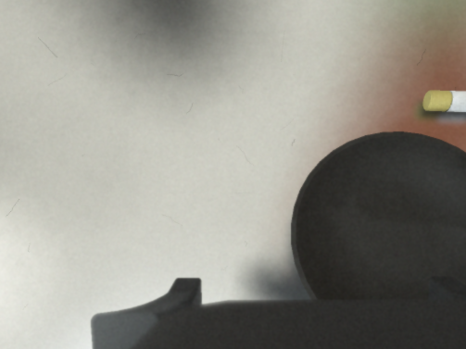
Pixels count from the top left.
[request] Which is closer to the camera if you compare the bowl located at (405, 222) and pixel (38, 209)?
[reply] The bowl located at (405, 222)
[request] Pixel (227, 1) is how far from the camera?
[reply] 26.6 centimetres
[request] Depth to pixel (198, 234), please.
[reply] 21.1 centimetres
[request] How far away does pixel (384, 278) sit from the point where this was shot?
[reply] 17.7 centimetres
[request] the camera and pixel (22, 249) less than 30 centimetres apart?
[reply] Yes
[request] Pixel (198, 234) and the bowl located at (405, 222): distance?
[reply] 14.1 centimetres
